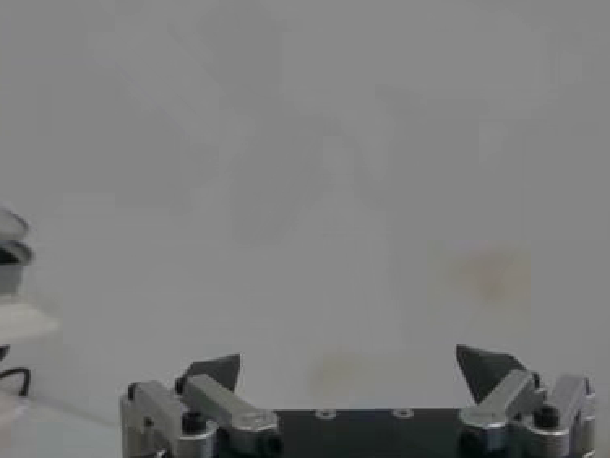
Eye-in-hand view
Estimate, in the real 3D scene, the distance from point column 583, row 138 to point column 592, row 41. I need it in mm. -> 114
Point column 592, row 41: less than 300 millimetres from camera? -> no
Is point column 583, row 138 less than 830 millimetres from the camera? -> yes
